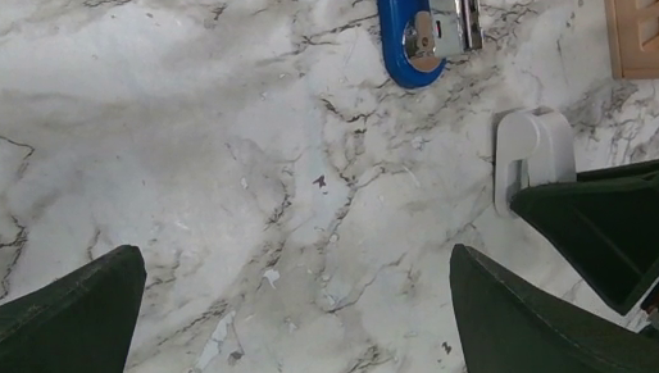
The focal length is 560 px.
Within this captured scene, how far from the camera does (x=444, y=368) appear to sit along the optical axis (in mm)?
321

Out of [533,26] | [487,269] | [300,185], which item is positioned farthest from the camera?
[533,26]

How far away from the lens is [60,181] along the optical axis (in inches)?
7.27

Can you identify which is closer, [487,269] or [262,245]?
[487,269]

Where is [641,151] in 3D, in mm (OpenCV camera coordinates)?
(242, -27, 431)

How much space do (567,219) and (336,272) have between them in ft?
0.399

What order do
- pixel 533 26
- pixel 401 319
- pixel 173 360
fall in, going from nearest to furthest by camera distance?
1. pixel 173 360
2. pixel 401 319
3. pixel 533 26

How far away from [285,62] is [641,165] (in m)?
0.186

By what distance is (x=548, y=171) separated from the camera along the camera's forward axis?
0.296 meters

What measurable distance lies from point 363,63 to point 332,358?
14.1 cm

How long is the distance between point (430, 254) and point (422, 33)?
11.6 centimetres

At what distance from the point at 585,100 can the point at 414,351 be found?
0.673ft

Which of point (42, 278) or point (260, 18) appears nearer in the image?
point (42, 278)

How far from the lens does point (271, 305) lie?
0.243 metres

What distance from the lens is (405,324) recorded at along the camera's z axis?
0.973 feet

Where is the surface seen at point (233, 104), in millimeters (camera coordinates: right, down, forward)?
(-38, -32, 219)

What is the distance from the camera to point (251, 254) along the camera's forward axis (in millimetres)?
233

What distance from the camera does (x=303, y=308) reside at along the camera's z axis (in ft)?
0.832

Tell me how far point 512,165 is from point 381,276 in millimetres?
101

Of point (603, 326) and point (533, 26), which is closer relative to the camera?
point (603, 326)

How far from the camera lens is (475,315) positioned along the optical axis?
0.411 feet

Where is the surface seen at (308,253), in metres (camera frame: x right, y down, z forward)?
(-0.010, 0.030, 0.251)

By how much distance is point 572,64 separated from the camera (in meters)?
0.357
